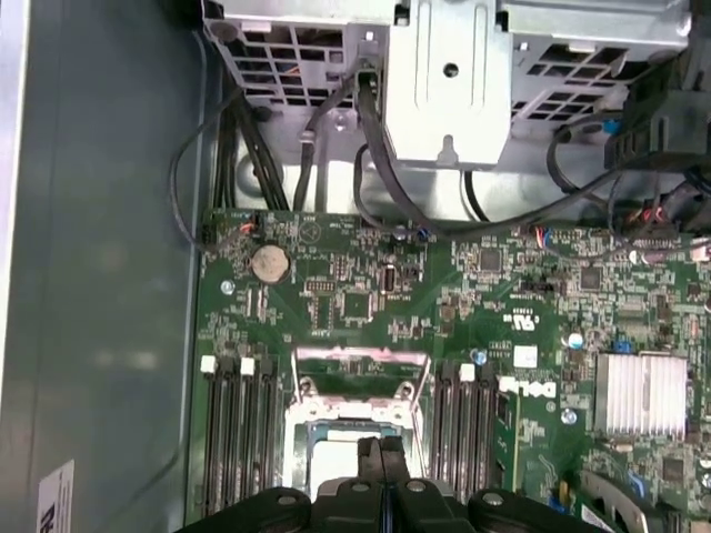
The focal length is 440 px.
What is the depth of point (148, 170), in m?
0.183
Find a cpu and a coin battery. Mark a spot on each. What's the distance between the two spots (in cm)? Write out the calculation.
Cpu: pixel (332, 450), depth ≈ 23.6 cm
Coin battery: pixel (269, 261), depth ≈ 24.1 cm
Offset across the image ≈ 10.7 cm
Depth offset = 24.1 - 23.6 = 0.5 cm
Straight-line distance = sqrt(offset across the image^2 + depth offset^2) = sqrt(10.7^2 + 0.5^2) = 10.7 cm
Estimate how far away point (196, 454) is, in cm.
24.0
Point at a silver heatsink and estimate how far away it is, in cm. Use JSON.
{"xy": [641, 395], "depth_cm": 23.5}
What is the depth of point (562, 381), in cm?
24.7
